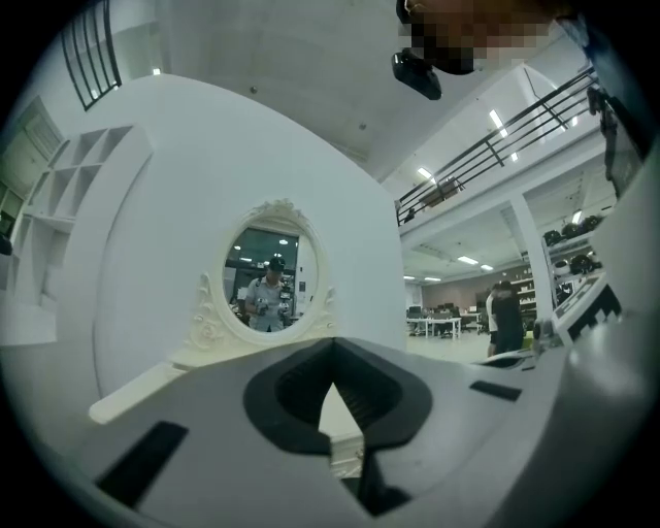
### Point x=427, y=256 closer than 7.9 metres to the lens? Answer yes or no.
yes

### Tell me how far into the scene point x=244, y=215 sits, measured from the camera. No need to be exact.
Roughly 0.65 metres from the viewpoint.

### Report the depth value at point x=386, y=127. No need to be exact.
Somewhere near 3.15 metres.

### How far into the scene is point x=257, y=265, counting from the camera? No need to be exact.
Point x=257, y=265 sits about 0.67 metres away.

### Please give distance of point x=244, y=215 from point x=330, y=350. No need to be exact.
Somewhere around 0.73 metres.

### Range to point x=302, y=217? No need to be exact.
The depth is 0.76 metres.

